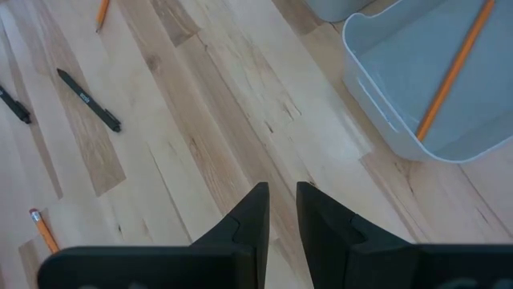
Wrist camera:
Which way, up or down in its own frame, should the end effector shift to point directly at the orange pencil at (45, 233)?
down
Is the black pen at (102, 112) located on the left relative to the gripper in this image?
yes
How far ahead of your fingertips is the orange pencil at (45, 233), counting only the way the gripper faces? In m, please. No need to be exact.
0.17 m
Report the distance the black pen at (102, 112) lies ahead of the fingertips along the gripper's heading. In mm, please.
231 mm
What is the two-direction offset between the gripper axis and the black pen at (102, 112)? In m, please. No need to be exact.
left: 0.21 m, down: 0.02 m
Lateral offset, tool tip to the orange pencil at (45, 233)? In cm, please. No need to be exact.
left: 28 cm
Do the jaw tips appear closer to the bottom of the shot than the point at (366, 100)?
yes
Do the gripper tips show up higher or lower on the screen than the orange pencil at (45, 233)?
higher
